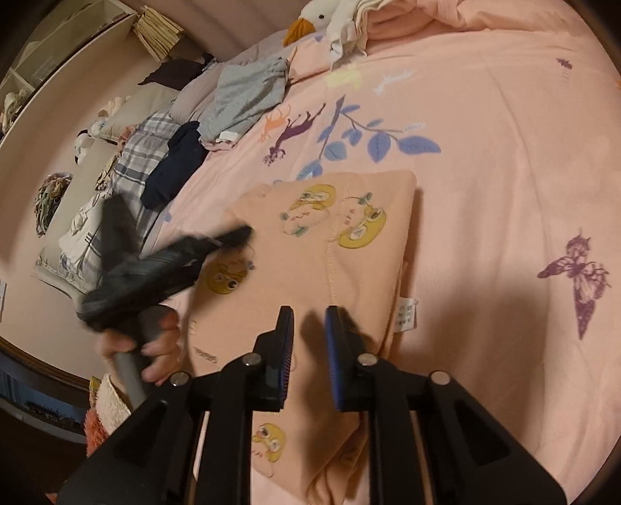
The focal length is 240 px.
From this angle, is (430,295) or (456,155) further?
(456,155)

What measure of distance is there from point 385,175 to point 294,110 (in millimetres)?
290

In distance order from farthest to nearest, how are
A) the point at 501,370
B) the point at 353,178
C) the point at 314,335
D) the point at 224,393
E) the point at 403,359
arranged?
the point at 353,178 > the point at 314,335 > the point at 403,359 > the point at 501,370 > the point at 224,393

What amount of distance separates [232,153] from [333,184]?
1.143 ft

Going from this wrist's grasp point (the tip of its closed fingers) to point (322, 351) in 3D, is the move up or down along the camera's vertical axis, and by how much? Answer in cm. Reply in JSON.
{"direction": "down", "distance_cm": 2.0}

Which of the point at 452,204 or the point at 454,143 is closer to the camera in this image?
the point at 452,204

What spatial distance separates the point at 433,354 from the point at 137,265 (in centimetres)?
19.7

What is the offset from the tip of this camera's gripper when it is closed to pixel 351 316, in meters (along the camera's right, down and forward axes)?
(0.021, -0.003, -0.004)

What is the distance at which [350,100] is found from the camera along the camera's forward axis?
0.890 ft

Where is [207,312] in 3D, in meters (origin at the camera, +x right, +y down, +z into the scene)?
(-0.092, 0.051, 0.192)

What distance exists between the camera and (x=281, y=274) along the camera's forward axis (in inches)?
6.68

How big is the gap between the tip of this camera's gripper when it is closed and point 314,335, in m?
0.015

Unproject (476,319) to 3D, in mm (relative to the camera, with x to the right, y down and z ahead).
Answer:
(88, 35, 101)

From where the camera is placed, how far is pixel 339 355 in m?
0.085

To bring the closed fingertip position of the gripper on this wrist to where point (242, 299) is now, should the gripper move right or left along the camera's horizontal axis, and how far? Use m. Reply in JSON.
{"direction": "left", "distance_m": 0.055}

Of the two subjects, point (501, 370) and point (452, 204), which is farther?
point (452, 204)

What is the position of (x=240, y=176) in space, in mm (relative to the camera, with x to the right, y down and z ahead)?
(-112, -122, 352)

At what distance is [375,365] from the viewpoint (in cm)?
7.7

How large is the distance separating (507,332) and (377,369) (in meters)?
0.079

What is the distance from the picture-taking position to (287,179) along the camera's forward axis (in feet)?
0.878

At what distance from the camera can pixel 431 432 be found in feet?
0.171

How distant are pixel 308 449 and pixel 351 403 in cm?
7.4

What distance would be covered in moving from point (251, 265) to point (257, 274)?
1.2 centimetres

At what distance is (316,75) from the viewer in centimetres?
41.6

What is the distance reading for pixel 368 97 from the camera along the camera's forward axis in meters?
0.251

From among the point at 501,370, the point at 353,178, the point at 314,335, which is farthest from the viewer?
the point at 353,178

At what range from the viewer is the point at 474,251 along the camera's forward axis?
11.3cm
